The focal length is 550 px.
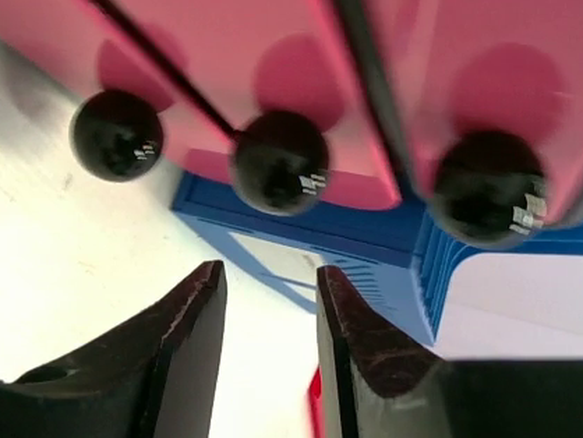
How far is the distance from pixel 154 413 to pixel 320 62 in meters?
0.09

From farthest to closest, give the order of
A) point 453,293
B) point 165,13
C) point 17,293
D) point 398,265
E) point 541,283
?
point 453,293
point 541,283
point 398,265
point 17,293
point 165,13

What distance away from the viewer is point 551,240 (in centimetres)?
49.2

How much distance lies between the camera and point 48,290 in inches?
8.45

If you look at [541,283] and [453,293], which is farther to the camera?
[453,293]

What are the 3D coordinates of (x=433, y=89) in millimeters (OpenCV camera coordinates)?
(32, -30, 125)

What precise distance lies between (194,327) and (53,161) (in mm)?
130

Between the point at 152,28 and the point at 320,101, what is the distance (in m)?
0.05

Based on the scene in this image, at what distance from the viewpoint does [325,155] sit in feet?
0.53

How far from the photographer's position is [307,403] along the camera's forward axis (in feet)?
2.07

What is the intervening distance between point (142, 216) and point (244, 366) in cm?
20.3

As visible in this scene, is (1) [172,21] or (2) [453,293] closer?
(1) [172,21]

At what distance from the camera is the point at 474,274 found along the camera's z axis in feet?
3.01

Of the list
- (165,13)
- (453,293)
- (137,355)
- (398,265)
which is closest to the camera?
(137,355)

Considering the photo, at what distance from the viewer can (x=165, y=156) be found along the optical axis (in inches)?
10.08

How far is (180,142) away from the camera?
22.3cm

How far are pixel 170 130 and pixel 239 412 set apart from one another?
0.29 meters

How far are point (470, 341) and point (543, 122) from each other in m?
0.94

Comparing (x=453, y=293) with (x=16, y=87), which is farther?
(x=453, y=293)

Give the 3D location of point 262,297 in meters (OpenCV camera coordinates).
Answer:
(-0.023, 0.062, 0.434)

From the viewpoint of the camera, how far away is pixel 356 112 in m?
0.15

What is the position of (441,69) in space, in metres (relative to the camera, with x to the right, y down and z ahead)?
(0.032, -0.032, 0.116)

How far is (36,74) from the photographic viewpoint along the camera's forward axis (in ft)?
0.62
